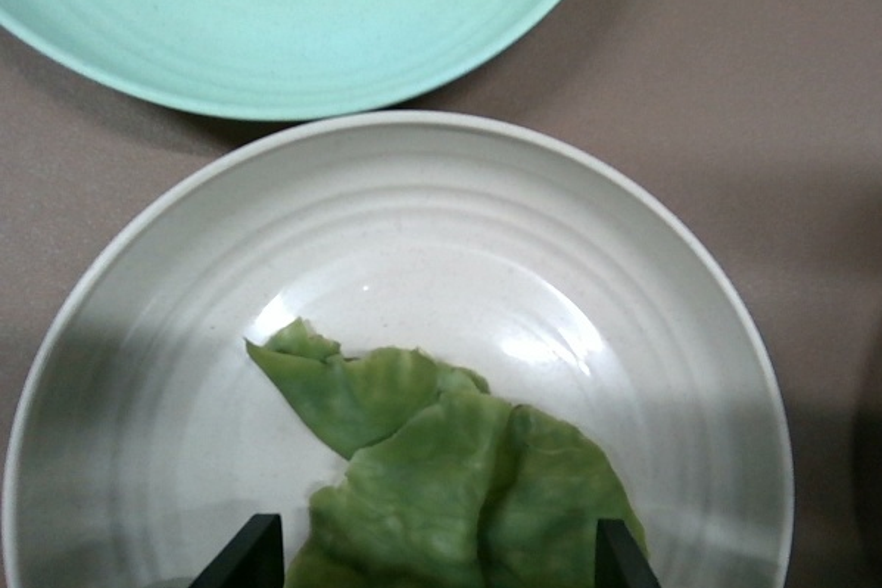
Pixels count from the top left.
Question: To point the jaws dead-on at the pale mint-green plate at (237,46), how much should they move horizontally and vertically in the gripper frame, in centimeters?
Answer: 5.5 left, 14.2 up

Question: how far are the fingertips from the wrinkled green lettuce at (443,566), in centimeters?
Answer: 2.3

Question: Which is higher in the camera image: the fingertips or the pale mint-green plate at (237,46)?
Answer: the pale mint-green plate at (237,46)

